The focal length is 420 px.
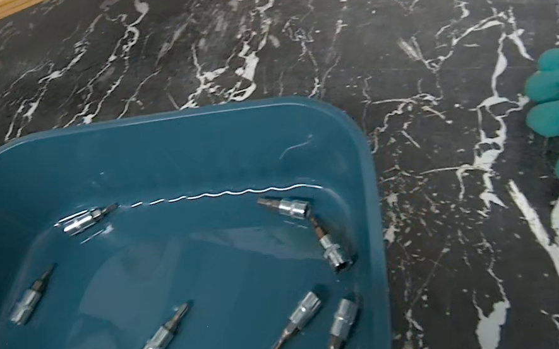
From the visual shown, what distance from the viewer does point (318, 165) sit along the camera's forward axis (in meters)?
0.257

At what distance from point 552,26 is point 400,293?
225mm

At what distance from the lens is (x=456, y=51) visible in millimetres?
306

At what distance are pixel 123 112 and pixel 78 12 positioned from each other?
0.178m

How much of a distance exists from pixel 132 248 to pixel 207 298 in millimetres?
65

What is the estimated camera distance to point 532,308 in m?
0.206

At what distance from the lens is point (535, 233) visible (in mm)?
224

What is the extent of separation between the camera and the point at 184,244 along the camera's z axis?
27.9cm

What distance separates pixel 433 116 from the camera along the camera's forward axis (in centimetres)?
28.1

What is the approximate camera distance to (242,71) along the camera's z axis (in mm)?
357

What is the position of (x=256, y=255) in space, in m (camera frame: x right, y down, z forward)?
(-0.012, 0.045, 0.261)

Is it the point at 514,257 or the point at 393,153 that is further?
the point at 393,153

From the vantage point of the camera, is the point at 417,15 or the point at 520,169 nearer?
the point at 520,169

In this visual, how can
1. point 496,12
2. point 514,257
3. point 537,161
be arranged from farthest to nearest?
1. point 496,12
2. point 537,161
3. point 514,257

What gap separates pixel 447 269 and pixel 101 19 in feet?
1.346

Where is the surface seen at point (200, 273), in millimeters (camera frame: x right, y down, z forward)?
(-46, 55, 265)

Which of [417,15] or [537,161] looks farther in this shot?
[417,15]

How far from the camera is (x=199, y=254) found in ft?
0.894

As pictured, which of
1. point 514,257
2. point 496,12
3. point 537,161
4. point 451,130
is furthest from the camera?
point 496,12

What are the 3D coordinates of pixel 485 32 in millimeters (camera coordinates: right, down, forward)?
(161, -103, 309)

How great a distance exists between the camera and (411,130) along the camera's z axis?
281 mm

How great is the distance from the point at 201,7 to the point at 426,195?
0.291 metres

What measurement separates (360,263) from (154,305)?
124mm
